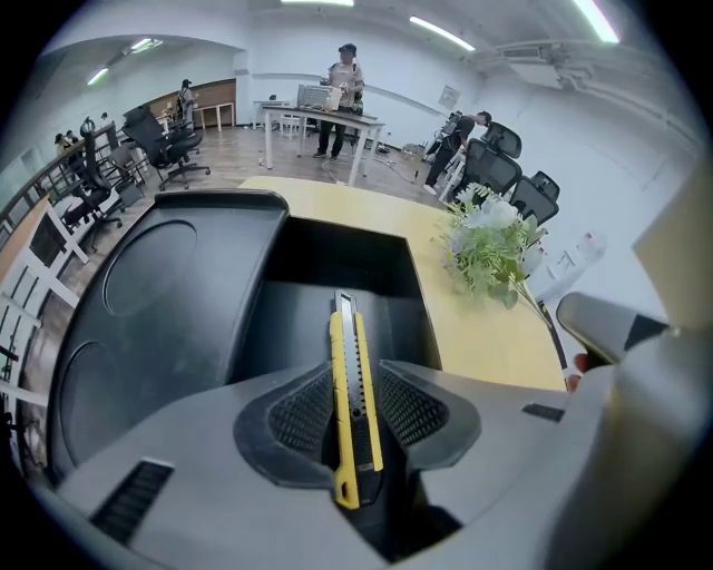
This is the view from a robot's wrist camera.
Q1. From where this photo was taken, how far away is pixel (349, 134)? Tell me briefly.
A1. The estimated depth of pixel (349, 134) from the camera is 3124 millimetres.

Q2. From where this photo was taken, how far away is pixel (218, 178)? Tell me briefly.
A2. The estimated depth of pixel (218, 178) from the camera is 1429 millimetres.

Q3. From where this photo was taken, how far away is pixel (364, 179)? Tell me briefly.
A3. The estimated depth of pixel (364, 179) from the camera is 2062 millimetres.

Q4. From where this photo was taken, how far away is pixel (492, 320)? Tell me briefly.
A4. The estimated depth of pixel (492, 320) from the camera is 185 millimetres.

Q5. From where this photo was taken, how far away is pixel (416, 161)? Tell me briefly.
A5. The estimated depth of pixel (416, 161) from the camera is 3593 millimetres.

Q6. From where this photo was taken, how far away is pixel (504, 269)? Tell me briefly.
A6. The estimated depth of pixel (504, 269) from the camera is 207 millimetres.

